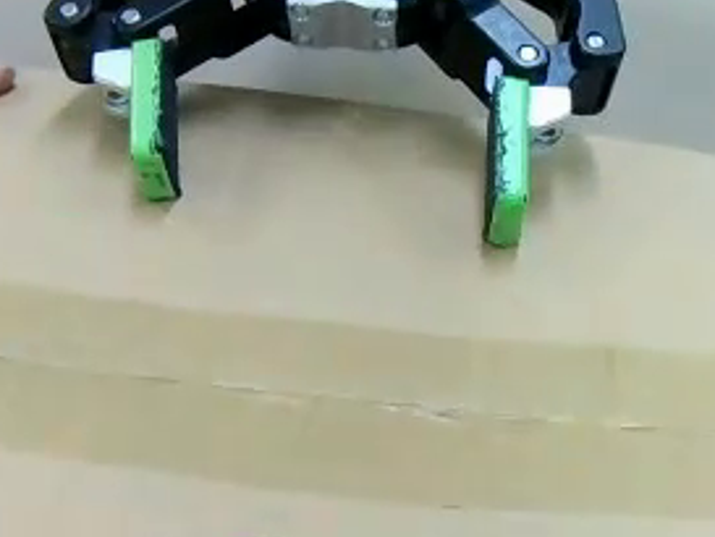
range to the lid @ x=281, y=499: 16.4 centimetres
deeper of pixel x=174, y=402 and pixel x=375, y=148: pixel x=375, y=148
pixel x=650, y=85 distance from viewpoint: 55.1 centimetres
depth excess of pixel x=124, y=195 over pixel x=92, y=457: 7.4 centimetres
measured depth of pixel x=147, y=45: 23.9 centimetres
